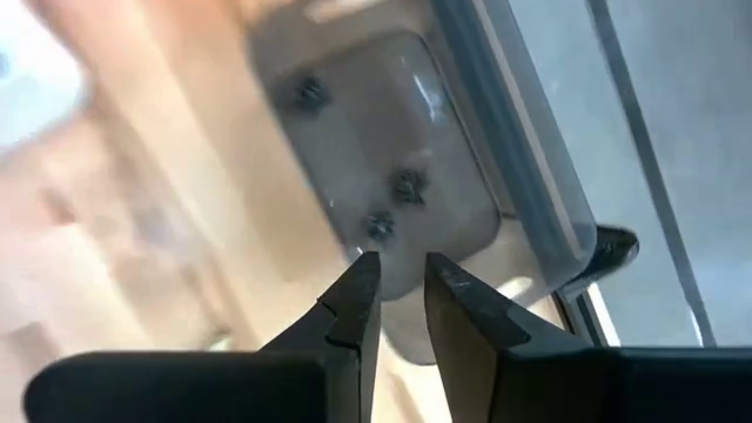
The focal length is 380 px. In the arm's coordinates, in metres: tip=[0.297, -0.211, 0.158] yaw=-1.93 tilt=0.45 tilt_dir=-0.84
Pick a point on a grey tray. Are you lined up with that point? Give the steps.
Grey tray: pixel (389, 176)
Where the gripper would land: (338, 242)
Gap right in the image ≈ 0.036 m
Gap up in the image ≈ 0.047 m
Image right, in the arm's axes = (cos(yaw), sin(yaw)) = (cos(-1.93), sin(-1.93)) = (-0.352, -0.936)
Image up, in the arm's axes = (-sin(yaw), cos(yaw)) = (0.936, -0.352)
Move = gap right × image right + gap up × image up = 0.036 × (-0.352, -0.936) + 0.047 × (0.936, -0.352) = (0.031, -0.050) m
New position = tip + move = (0.297, -0.211) + (0.031, -0.050) = (0.328, -0.261) m
Length of the move = √(0.031² + (-0.050)²) = 0.059 m
Lined up (within 0.02 m)? 0.059 ≥ 0.02, so no
